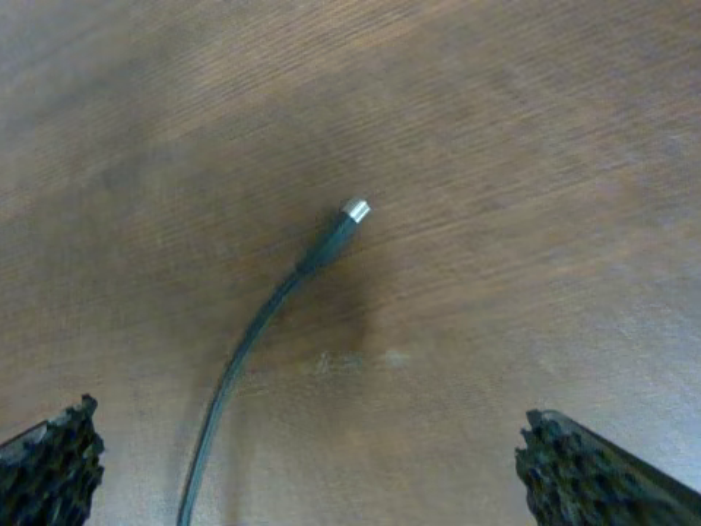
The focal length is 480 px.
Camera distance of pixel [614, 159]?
6.1 inches.
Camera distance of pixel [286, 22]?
7.1 inches.
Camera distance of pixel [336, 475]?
6.4 inches.
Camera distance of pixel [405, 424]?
6.3 inches.
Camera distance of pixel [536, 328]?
6.1 inches.
